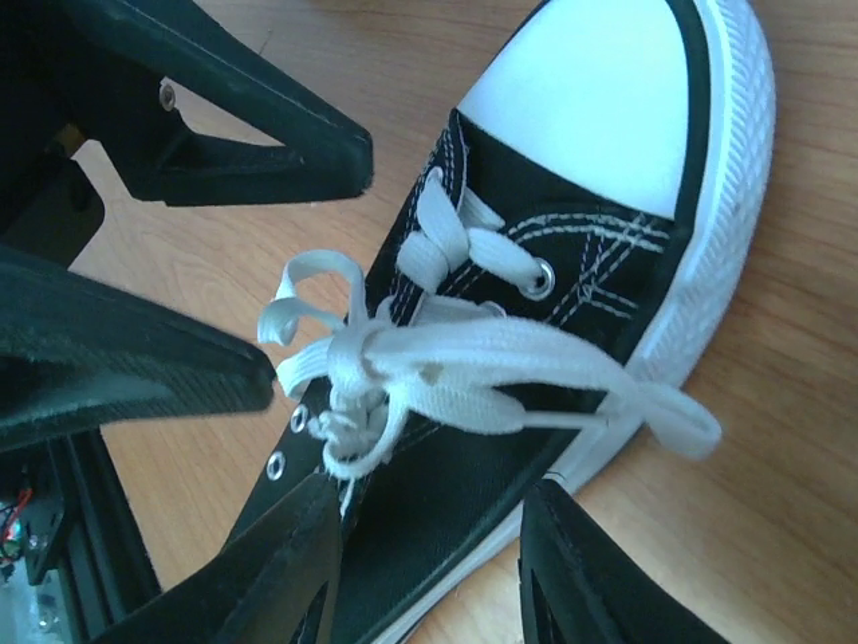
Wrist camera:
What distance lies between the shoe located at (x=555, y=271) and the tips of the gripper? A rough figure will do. 0.06 m, roughly.
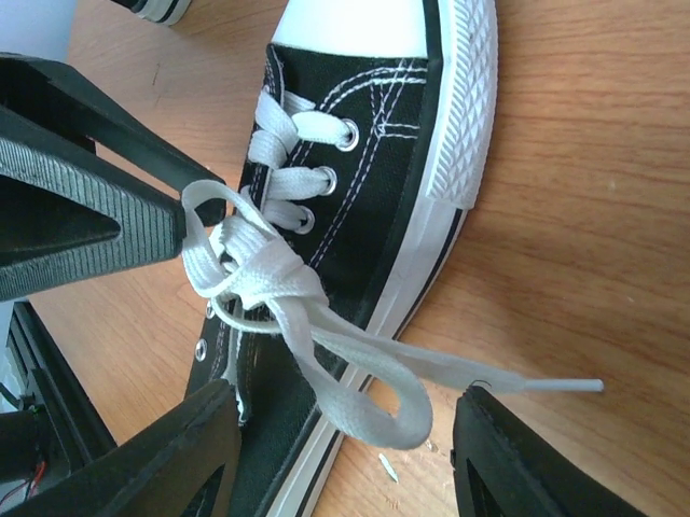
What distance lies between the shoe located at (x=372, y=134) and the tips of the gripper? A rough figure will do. 0.07 m, roughly.
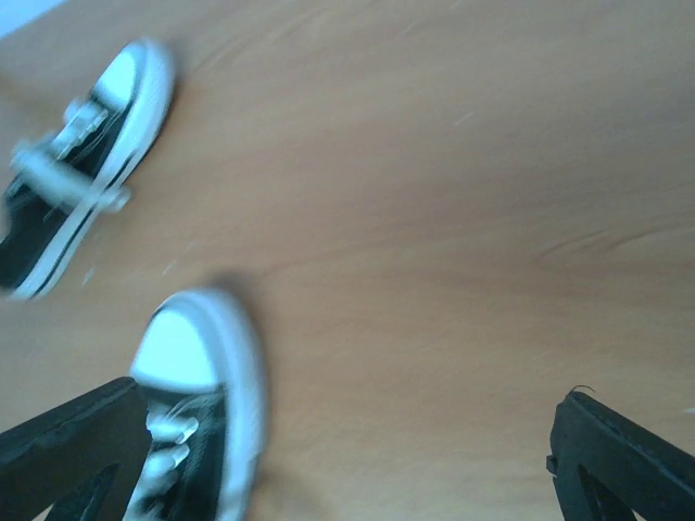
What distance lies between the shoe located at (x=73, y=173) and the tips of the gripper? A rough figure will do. 0.35 m, roughly.
